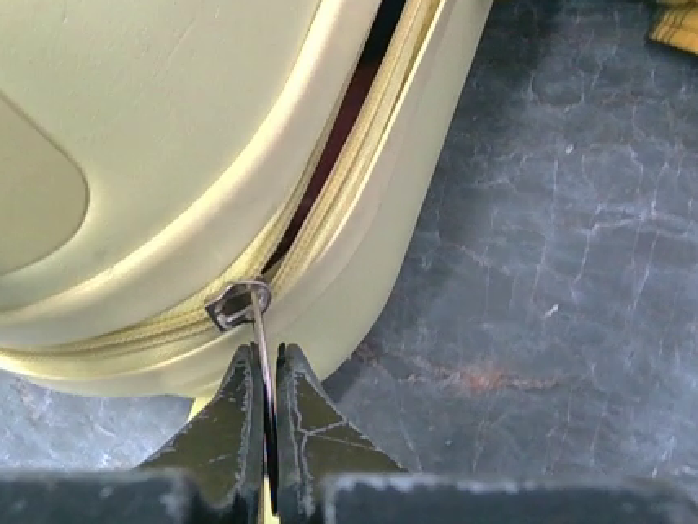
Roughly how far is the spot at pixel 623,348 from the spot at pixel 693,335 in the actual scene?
0.9 inches.
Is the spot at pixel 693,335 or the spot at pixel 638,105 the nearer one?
The spot at pixel 693,335.
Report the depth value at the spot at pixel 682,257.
9.6 inches.
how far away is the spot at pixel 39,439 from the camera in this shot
10.8 inches.
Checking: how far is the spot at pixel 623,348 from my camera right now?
9.2 inches.
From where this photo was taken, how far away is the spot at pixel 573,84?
11.3 inches.
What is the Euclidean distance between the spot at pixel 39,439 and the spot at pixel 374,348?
6.3 inches.
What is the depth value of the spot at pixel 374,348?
10.1 inches.
